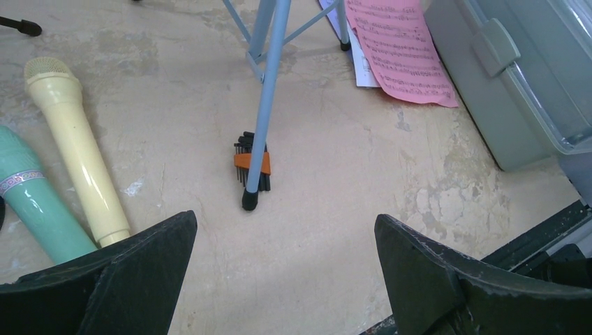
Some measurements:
After a horizontal flip of this photo, the gripper would be on which side of the mint-green microphone at x=27, y=192: left or right? Return JSON.
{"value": "left"}
Suppose the gripper picks items starting from the bottom of the frame and working up. Which of the mint-green microphone at x=27, y=192 or the yellow microphone at x=54, y=87 does it pick first? Return JSON.
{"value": "the mint-green microphone"}
